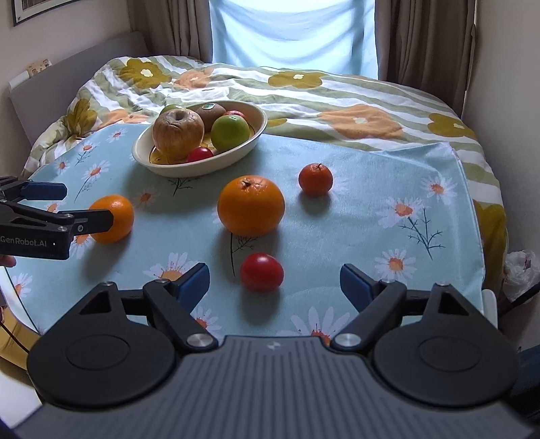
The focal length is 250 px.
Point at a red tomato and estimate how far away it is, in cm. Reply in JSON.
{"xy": [261, 272], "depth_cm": 18.4}
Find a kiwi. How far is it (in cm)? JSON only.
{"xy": [211, 111], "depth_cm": 36.7}
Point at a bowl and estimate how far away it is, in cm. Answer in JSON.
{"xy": [252, 114], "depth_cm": 37.4}
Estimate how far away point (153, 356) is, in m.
0.047
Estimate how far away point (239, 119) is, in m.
0.310
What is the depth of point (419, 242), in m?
0.217
